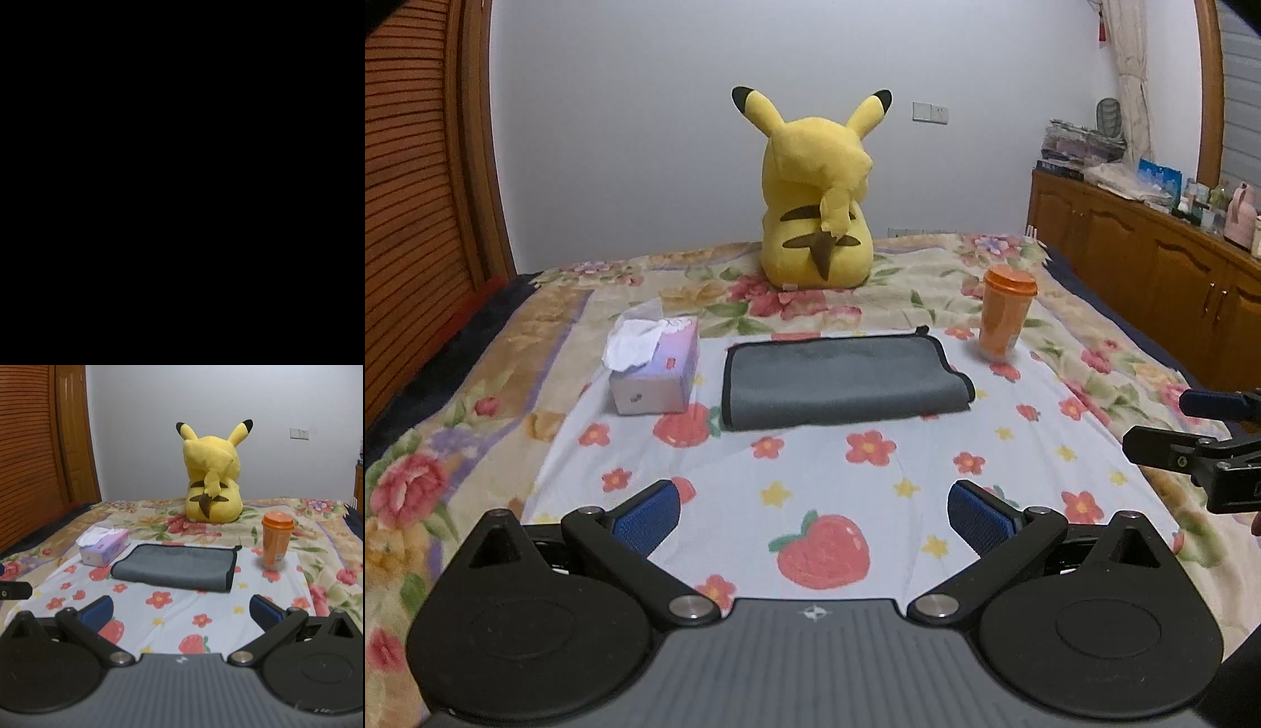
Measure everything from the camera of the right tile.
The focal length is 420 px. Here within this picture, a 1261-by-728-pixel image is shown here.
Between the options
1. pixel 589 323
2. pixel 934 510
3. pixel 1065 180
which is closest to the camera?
pixel 934 510

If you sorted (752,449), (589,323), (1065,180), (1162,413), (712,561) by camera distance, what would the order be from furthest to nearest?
1. (1065,180)
2. (589,323)
3. (1162,413)
4. (752,449)
5. (712,561)

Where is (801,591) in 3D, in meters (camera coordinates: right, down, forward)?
(-0.013, 0.158, 0.299)

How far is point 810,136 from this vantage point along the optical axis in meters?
0.667

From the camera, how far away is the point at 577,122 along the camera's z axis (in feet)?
4.171

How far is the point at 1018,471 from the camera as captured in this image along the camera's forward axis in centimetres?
40.4

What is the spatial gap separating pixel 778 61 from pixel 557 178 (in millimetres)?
1067

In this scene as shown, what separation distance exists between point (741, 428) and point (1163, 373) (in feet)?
2.535

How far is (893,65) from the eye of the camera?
4.466ft

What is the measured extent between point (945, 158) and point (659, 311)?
1657 millimetres

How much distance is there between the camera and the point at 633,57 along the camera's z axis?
116.7cm

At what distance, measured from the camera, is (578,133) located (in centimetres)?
130.0

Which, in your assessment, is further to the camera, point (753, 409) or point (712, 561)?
point (753, 409)

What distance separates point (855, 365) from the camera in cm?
55.0

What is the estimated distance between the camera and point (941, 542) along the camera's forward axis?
1.103ft

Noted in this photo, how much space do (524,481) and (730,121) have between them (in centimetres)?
159.1

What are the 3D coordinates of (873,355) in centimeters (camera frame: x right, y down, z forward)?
(7.7, -4.6, 57.5)

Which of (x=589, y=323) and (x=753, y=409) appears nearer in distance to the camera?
(x=753, y=409)

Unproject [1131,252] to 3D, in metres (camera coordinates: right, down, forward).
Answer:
(1.189, -0.516, 1.182)

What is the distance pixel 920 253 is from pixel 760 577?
0.934 metres

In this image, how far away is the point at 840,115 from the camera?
148.3cm

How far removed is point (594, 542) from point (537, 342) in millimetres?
705

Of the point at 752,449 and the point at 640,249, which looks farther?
the point at 640,249
